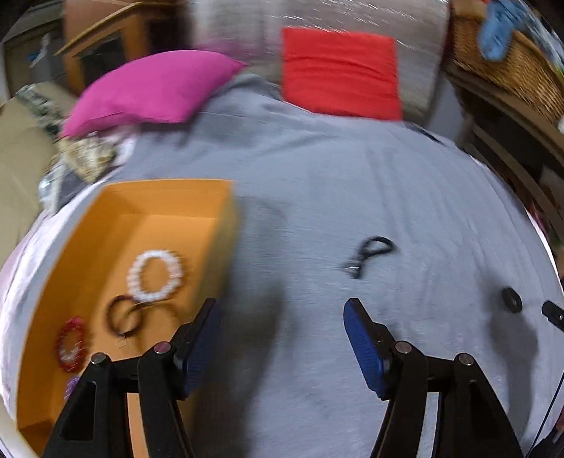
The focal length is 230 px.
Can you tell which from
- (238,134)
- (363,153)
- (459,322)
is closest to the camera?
(459,322)

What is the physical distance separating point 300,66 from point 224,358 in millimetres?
792

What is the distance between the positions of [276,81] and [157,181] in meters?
0.758

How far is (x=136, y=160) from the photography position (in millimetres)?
411

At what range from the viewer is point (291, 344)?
7.26 inches

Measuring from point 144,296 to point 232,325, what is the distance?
98mm

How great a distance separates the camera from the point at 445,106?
0.732 metres

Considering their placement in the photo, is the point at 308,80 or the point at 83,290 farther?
the point at 308,80

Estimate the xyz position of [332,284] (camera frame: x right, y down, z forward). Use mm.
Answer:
(50, 55, 223)

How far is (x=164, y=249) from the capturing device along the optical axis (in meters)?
0.249

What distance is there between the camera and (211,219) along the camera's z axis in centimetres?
28.1

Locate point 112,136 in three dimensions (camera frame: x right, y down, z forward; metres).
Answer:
(-0.408, -0.234, 0.419)

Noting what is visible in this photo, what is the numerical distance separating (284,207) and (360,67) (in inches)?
25.08

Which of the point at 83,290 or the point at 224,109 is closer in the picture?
the point at 83,290

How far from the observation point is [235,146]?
0.428 meters

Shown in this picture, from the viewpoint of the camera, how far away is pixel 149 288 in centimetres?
21.4

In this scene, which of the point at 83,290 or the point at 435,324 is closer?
the point at 435,324

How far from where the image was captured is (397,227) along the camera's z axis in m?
0.272

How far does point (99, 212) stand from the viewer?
24.3 cm

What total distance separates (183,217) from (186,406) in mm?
224

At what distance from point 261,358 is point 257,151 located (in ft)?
1.112

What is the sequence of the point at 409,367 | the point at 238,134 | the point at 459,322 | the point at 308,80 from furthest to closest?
the point at 308,80 → the point at 238,134 → the point at 459,322 → the point at 409,367

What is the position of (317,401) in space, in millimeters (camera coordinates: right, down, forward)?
(29, 139, 148)
